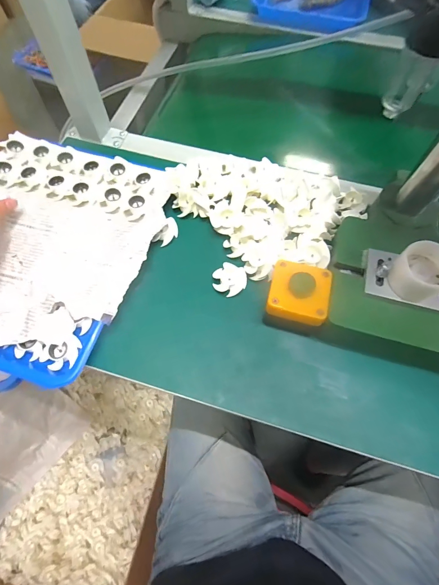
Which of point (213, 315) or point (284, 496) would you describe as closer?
point (213, 315)

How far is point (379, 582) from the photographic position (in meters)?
0.411

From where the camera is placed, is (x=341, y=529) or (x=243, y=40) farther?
(x=243, y=40)

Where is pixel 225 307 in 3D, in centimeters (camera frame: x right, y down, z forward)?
(0.8, 2.0, 41.9)

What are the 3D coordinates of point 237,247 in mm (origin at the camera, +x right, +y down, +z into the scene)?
(25, -63, 447)

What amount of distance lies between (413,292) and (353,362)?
4.40 inches

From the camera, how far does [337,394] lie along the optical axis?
0.382 meters

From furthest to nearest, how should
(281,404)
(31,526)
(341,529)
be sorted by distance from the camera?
(31,526), (341,529), (281,404)

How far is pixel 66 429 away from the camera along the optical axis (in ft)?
2.775

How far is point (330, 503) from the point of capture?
54.1 centimetres

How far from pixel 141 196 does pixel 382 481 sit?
57.5 centimetres

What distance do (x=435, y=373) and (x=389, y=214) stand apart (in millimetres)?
204

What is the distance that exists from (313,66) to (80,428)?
3.556 feet

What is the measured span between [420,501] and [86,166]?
711 millimetres

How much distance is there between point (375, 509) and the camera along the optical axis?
48.0cm

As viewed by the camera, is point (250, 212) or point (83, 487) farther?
point (83, 487)

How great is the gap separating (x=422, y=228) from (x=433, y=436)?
25.2cm

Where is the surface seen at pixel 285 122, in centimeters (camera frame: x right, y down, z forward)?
(18.2, -46.7, 87.9)

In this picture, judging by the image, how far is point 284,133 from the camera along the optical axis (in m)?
0.902

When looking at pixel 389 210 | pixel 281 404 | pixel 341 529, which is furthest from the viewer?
pixel 341 529

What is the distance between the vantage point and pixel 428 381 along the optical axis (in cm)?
38.6

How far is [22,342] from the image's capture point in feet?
1.221

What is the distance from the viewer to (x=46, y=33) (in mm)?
400
